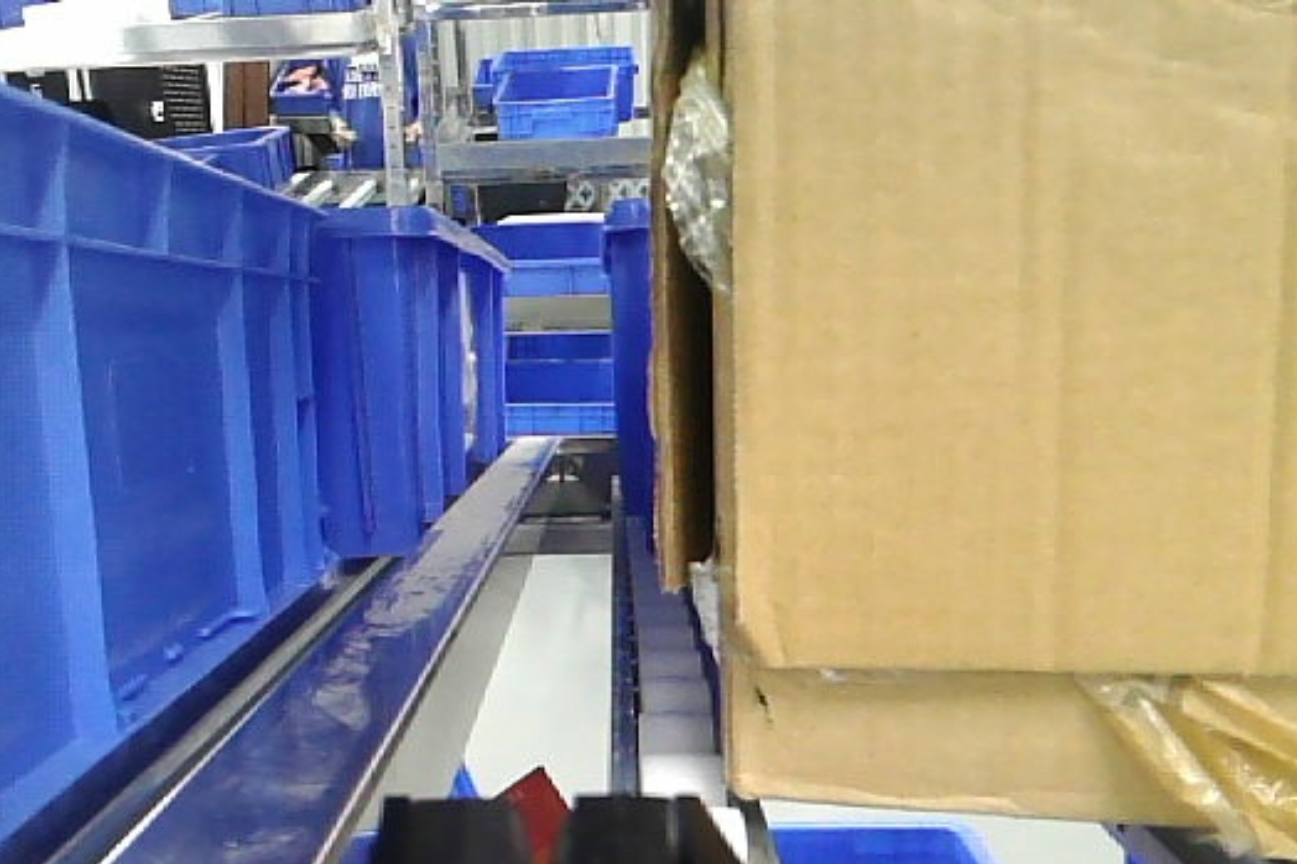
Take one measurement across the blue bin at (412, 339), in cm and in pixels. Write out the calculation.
Real size ≈ 16.5 cm
Edges: (412, 209), (412, 548)
Apparent size = 548 - 209 = 339 px
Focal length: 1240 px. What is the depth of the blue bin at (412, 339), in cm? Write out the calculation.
Distance = focal length × real size / apparent size = 1240 × 16.5 / 339 = 60.4 cm
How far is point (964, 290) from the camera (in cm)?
26.8
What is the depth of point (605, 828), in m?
0.103
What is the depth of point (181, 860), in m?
0.282
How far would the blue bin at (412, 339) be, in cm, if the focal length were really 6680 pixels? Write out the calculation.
Distance = focal length × real size / apparent size = 6680 × 16.5 / 339 = 325.1 cm
